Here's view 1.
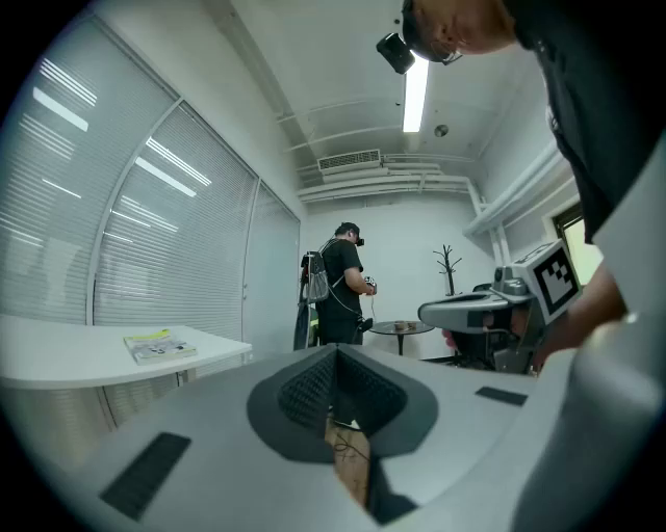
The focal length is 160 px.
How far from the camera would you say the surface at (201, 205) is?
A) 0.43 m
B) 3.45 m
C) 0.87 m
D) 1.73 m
C) 0.87 m
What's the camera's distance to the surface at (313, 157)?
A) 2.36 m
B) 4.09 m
A) 2.36 m
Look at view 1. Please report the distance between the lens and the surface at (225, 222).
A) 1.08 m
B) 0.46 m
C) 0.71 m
A) 1.08 m
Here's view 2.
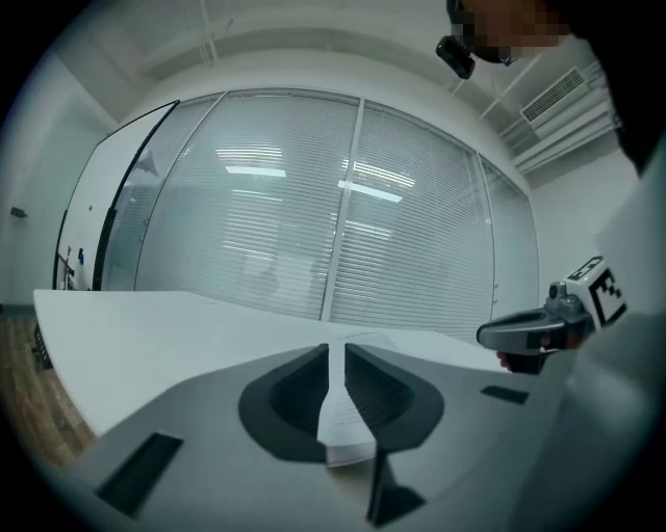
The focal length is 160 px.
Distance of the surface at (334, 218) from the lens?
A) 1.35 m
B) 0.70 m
B) 0.70 m
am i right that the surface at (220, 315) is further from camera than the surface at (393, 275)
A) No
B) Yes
A) No
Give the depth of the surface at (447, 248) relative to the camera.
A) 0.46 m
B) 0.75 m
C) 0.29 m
B) 0.75 m
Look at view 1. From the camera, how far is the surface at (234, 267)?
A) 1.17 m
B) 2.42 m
A) 1.17 m
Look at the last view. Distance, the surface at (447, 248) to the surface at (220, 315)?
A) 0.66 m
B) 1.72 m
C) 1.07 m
C) 1.07 m
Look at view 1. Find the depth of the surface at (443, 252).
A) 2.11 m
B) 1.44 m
A) 2.11 m
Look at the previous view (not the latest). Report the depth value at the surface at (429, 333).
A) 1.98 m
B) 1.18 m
A) 1.98 m
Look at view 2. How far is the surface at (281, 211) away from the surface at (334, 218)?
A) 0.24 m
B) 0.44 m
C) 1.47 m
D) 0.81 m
A) 0.24 m
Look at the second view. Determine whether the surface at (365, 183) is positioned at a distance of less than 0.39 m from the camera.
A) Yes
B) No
B) No
